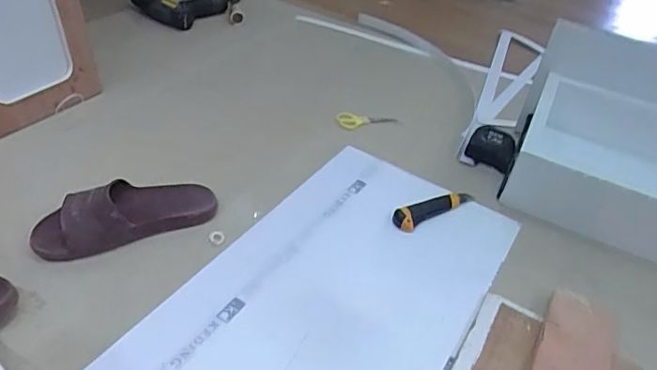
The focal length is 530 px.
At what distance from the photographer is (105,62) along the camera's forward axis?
44.35 inches

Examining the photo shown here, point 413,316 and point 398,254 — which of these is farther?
point 398,254

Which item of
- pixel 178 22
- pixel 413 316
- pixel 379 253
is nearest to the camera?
pixel 413 316

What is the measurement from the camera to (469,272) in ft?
2.443

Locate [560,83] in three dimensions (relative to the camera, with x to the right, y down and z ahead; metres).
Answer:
(0.409, -0.179, 0.930)

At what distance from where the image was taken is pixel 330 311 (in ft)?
2.196

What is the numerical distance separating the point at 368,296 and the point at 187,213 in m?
0.285

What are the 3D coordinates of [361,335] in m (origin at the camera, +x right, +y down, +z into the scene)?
(0.041, 0.184, 0.646)

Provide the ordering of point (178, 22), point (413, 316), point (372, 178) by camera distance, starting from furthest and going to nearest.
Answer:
point (178, 22), point (372, 178), point (413, 316)

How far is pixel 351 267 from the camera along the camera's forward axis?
2.381 ft

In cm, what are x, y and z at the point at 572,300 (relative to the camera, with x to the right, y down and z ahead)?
(32.3, 15.3, 69.8)

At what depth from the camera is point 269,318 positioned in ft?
2.137

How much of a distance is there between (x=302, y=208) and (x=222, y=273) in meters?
0.176

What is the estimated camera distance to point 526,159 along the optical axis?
82.2 cm

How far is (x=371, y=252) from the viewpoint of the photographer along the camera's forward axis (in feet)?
2.478

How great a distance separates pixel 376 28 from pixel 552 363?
0.952 metres

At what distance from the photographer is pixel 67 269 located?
680mm

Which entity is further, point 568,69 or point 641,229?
point 568,69

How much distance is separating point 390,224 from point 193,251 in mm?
292

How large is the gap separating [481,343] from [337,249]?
0.228 metres

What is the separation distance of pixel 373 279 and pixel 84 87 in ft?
2.098

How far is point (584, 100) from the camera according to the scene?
93.0 cm

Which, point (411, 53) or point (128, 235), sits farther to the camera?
point (411, 53)
